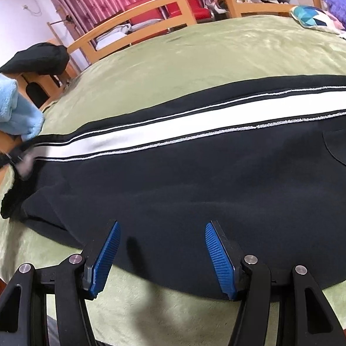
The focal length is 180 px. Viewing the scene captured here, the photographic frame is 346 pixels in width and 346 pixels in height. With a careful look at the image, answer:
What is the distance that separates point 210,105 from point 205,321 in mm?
234

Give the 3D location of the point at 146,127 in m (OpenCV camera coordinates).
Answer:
(-0.036, -0.062, 0.241)

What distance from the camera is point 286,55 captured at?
1.119ft

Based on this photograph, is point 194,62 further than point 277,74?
Yes

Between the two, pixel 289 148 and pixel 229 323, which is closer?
pixel 229 323

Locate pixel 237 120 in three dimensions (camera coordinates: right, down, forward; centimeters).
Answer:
(7.4, -6.0, 19.4)

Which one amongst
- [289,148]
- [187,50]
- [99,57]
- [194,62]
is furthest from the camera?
[99,57]

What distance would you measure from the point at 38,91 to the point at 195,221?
116.3 cm

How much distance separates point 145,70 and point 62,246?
563mm

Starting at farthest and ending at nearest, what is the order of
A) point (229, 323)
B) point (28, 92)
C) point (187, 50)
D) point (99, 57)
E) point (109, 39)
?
1. point (109, 39)
2. point (99, 57)
3. point (28, 92)
4. point (187, 50)
5. point (229, 323)

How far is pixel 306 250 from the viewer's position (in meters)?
0.10

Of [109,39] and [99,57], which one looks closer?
[99,57]

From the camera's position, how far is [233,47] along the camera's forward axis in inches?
17.67

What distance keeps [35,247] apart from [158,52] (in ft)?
2.56

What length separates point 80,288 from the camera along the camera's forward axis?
59mm

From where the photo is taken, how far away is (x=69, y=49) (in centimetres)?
84.3

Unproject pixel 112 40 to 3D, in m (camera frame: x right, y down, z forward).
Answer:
(-0.624, -1.441, 1.494)

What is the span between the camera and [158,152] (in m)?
0.22

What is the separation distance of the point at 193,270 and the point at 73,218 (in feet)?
0.50

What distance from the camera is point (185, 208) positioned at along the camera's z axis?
0.517 feet

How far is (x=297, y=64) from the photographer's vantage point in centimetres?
29.7

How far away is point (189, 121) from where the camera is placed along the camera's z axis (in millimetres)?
219

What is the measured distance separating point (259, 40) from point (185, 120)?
21.07 inches
